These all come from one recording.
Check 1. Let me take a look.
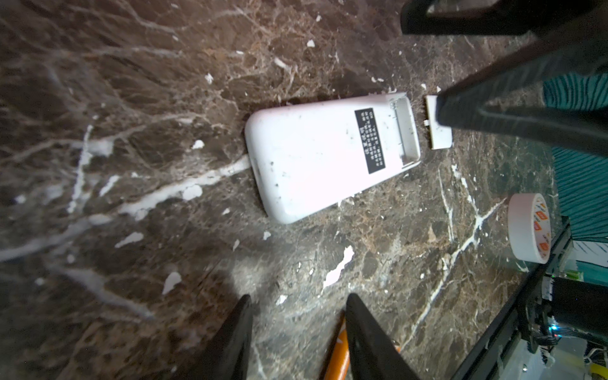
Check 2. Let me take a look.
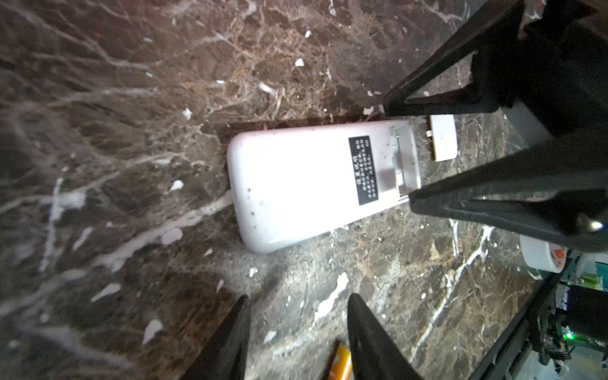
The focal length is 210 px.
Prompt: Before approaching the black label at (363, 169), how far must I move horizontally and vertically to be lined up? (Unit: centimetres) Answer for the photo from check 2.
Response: right 4.1 and up 3.9

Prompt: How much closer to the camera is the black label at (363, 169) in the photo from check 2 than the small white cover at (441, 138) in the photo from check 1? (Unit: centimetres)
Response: 8.1

